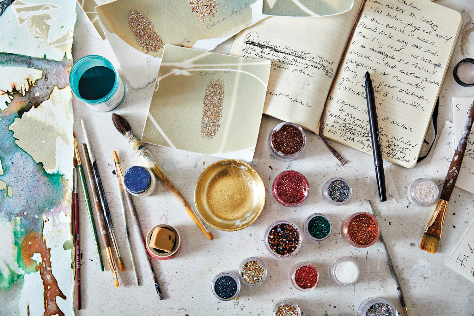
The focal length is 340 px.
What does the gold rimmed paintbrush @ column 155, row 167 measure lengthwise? approx. 18.2 centimetres
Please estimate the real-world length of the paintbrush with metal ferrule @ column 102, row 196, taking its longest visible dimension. approx. 18.0 centimetres
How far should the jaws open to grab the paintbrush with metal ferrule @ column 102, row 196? approx. 0.7 centimetres
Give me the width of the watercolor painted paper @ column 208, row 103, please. approx. 13.4 centimetres
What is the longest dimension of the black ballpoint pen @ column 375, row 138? approx. 14.8 centimetres
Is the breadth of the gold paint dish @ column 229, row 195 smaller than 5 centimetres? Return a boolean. false
